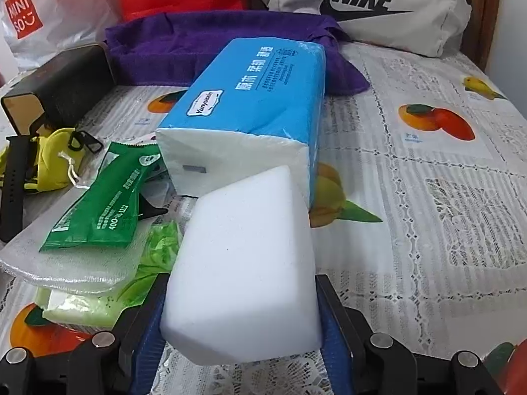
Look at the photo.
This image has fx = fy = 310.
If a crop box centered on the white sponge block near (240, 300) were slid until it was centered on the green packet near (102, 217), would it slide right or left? left
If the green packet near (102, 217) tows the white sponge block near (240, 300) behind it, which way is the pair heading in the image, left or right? left
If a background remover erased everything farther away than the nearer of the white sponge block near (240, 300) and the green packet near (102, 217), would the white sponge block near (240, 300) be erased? no
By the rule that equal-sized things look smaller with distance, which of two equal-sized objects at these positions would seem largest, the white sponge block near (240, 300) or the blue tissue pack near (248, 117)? the white sponge block
